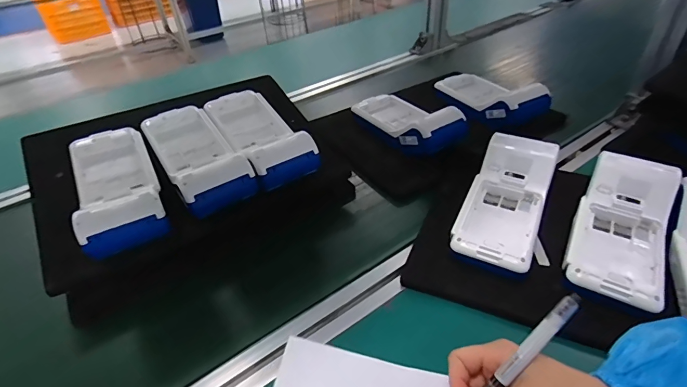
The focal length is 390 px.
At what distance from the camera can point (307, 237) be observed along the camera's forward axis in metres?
0.492

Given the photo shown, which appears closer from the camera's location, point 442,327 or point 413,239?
point 442,327

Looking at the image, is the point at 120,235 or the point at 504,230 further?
the point at 504,230

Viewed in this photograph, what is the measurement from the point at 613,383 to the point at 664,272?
0.179m

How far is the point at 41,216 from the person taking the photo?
428 mm

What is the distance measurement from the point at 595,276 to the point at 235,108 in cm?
46.8

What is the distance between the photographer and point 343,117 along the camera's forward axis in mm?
659

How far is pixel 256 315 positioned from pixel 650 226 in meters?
0.427

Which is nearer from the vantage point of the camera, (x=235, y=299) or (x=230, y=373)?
(x=230, y=373)

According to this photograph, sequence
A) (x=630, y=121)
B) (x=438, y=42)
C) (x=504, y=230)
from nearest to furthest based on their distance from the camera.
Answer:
(x=504, y=230) < (x=630, y=121) < (x=438, y=42)

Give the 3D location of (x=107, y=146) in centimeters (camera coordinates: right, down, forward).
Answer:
(-29.0, -5.8, 48.4)

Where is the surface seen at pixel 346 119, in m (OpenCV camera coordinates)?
(0.005, -0.122, 0.655)

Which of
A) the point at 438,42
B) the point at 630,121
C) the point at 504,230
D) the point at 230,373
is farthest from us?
the point at 438,42

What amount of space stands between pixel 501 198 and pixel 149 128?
1.471 feet

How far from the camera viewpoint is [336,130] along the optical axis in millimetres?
638

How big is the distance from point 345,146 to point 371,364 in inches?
13.96

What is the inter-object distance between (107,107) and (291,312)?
196.1 cm

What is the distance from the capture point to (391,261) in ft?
1.424

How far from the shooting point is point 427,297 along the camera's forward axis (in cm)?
39.4

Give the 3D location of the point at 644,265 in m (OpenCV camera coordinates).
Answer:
(0.293, 0.070, 0.384)

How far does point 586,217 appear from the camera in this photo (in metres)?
0.429

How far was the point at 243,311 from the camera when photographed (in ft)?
1.411

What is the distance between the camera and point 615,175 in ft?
1.420
